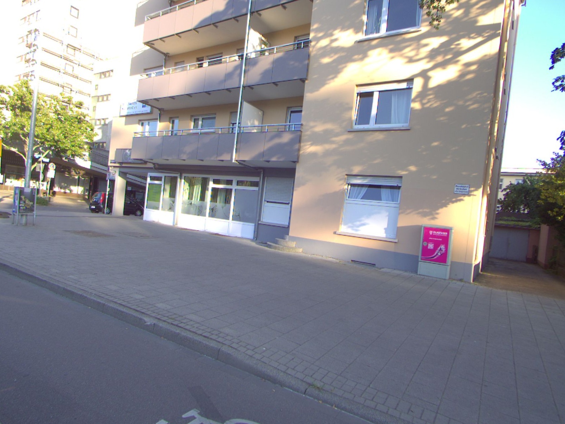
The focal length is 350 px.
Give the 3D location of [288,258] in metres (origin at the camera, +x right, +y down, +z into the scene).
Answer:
(0.17, 1.33, 10.35)

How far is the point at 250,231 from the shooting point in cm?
1517

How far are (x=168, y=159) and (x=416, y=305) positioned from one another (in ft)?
41.3

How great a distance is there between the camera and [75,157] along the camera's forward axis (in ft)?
120

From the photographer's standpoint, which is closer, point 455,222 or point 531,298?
point 531,298

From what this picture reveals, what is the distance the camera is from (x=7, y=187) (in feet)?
133

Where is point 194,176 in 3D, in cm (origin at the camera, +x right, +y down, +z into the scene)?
(-435, -166, 1711)

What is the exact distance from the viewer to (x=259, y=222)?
14572 millimetres

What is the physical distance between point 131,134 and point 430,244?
17.0 meters

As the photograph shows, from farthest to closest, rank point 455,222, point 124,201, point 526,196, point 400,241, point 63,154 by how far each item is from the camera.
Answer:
point 526,196 > point 63,154 > point 124,201 > point 400,241 > point 455,222

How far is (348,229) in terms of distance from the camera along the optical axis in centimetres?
1124

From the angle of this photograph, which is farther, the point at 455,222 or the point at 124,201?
the point at 124,201

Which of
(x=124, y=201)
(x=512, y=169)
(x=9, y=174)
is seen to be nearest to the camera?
(x=124, y=201)

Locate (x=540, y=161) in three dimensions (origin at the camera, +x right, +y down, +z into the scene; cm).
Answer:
(826, -156, 1150)

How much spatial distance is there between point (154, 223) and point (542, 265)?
2196 cm

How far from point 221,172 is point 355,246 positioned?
7.86m

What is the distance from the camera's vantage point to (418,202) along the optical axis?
1001 centimetres

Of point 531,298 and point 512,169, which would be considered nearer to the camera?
point 531,298

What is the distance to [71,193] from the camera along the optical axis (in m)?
47.1

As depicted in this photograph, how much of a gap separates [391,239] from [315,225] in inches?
98.1

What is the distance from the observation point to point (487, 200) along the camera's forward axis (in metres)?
9.66

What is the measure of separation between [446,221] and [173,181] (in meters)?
13.8

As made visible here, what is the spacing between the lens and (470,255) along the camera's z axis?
9.25 meters
